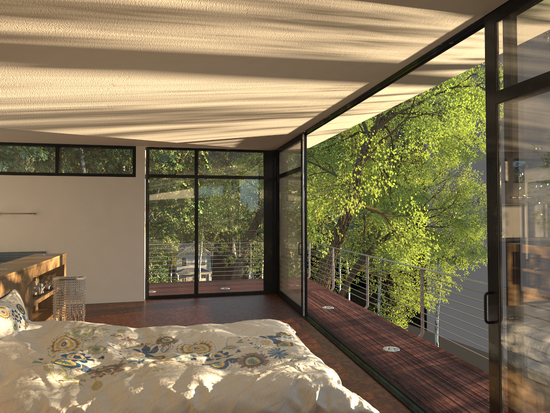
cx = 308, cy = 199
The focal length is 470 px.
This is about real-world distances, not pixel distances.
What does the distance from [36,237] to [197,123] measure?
4291mm

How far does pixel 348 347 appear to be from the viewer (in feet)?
16.1

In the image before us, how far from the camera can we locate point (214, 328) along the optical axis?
3.34 m

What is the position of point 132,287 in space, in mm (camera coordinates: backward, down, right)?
(-7542, 1397, -2795)

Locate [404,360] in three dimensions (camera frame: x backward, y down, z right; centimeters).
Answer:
(-452, 153, 92)

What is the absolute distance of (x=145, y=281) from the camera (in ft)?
25.2

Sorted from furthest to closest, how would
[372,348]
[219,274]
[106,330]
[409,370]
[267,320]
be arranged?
[219,274] > [372,348] > [409,370] > [267,320] > [106,330]

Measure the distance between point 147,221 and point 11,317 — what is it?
4.92 metres

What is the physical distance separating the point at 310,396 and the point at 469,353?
41.3m

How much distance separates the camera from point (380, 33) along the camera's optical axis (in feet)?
8.54

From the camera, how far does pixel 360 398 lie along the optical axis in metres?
2.34

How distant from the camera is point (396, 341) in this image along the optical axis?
5.16 metres

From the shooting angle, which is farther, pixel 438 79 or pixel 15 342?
pixel 438 79

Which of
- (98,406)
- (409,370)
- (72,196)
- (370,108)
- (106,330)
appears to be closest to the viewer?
(98,406)

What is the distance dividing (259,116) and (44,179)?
14.6 feet

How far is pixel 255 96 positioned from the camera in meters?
3.72

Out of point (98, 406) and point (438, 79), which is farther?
point (438, 79)

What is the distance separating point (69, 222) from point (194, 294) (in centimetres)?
224

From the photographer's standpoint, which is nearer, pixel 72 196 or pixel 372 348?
pixel 372 348

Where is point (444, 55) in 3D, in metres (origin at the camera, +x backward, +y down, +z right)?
(-3.34, -1.01, 0.96)

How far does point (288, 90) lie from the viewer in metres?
3.67

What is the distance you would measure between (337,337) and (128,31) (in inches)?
162

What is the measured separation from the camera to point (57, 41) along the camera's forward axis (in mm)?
2026
